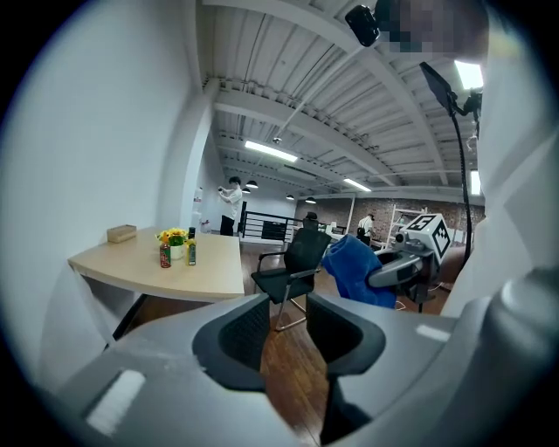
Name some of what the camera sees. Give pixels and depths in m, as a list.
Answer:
- bottles (190,254): 0.590 m

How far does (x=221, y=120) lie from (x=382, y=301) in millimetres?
3634

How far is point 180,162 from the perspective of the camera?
1302 millimetres

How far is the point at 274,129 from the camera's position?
2610 millimetres

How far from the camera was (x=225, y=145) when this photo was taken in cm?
347.4

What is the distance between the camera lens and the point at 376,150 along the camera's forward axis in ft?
7.97

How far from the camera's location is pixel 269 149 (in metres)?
2.51

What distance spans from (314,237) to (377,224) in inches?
161.25

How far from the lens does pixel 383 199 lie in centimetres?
396.6

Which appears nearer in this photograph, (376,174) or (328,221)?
(376,174)

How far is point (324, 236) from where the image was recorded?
1.24m

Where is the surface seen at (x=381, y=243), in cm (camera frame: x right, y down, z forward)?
(298.3, 52.7, 343.2)

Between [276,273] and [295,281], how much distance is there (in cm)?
23.4

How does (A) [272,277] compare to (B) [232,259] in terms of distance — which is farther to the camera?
(A) [272,277]

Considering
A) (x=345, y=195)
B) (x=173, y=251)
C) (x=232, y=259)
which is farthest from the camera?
(x=345, y=195)

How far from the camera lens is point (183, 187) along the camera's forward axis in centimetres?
137.3

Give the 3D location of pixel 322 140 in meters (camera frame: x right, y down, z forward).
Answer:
(0.755, -1.605, 2.163)

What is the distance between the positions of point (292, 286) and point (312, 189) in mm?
5002
